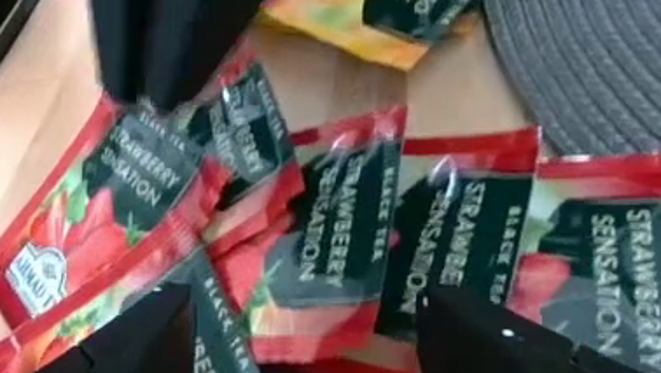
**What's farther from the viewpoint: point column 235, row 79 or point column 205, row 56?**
Point column 235, row 79.

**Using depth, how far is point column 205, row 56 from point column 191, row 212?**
About 0.046 metres.

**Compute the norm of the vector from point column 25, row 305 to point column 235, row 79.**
About 0.087 metres.

